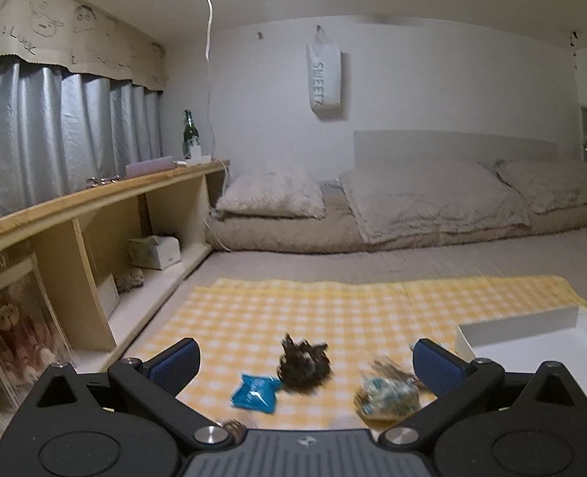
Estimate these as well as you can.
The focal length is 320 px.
Between the spot at x=114, y=276 and the spot at x=191, y=363, the one lying at greater depth is the spot at x=114, y=276.
For the spot at x=33, y=263 versus the spot at x=291, y=117, closer to the camera is the spot at x=33, y=263.
The offset in depth of the spot at x=245, y=192 relative to the spot at x=502, y=306 is 53.2 cm.
A string stretched from the spot at x=245, y=192 to the spot at x=502, y=306 would measure 89.0 cm.
The spot at x=312, y=327 appears at a camera distance of 63.6 cm.
The actual distance between the spot at x=114, y=276 and the spot at x=312, y=327 is close to 63.9 cm.
